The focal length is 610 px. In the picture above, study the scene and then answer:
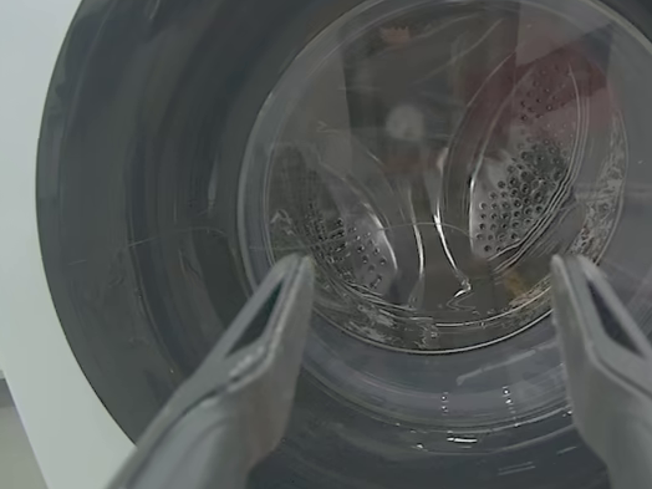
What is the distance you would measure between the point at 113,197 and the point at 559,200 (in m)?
0.29

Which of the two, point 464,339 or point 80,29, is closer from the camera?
point 80,29

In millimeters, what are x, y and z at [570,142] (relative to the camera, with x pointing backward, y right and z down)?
(-410, 172, -72)

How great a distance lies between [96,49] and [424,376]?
299 mm

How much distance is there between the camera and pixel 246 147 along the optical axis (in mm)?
379

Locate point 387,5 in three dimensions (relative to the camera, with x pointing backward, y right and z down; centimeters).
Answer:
(-35.6, 3.6, -13.9)

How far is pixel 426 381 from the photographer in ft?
1.48

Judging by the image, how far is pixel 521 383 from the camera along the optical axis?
440 millimetres

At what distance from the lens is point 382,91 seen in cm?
39.6

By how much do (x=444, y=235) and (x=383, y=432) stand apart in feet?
0.49

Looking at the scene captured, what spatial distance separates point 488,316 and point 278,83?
230 millimetres

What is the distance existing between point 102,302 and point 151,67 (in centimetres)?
13.8

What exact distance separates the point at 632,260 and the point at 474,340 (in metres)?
0.13

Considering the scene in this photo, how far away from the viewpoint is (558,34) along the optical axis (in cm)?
36.9

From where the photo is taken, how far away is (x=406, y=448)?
0.44 metres

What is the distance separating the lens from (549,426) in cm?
42.9

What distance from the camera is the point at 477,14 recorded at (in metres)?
0.37

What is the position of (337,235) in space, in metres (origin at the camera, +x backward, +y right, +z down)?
(-0.433, 0.009, -0.006)

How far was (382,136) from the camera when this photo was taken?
1.345 feet
